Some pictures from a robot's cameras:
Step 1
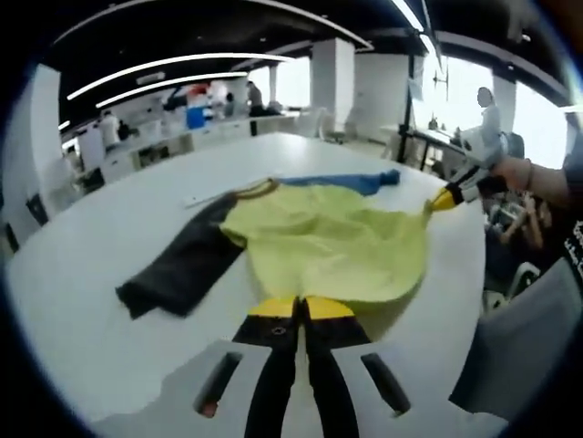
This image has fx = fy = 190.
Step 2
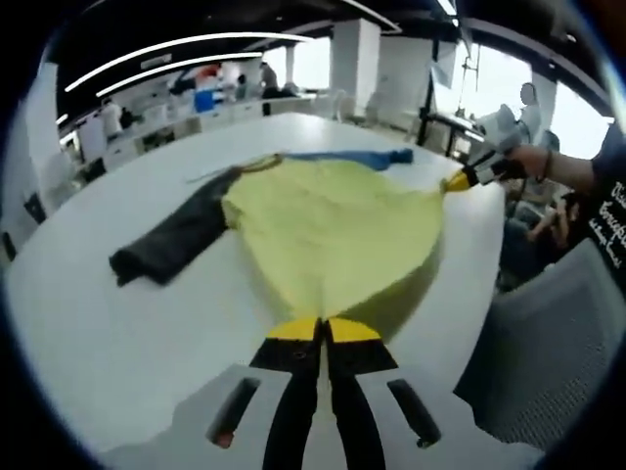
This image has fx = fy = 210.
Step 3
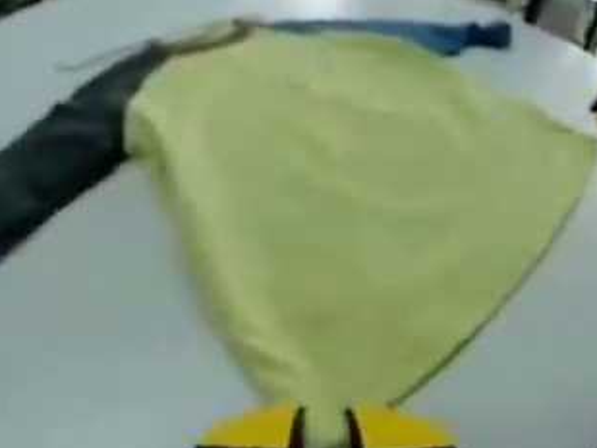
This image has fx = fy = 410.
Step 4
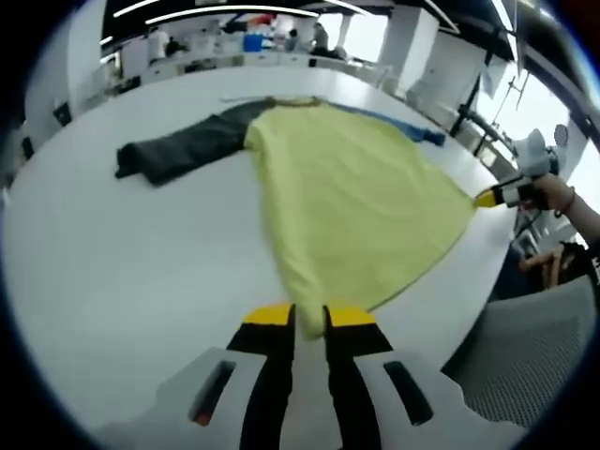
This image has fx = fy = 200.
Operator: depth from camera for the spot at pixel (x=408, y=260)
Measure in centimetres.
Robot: 17.0 cm
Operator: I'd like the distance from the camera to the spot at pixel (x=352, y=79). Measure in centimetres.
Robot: 82.0 cm
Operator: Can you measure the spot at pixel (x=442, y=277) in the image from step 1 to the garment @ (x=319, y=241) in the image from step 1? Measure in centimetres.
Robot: 20.7 cm
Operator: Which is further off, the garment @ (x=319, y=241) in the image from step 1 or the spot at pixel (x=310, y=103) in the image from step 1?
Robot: the spot at pixel (x=310, y=103) in the image from step 1
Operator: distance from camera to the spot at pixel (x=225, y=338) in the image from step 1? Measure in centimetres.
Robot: 16.8 cm
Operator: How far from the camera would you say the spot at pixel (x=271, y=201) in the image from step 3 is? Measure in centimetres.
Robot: 23.9 cm
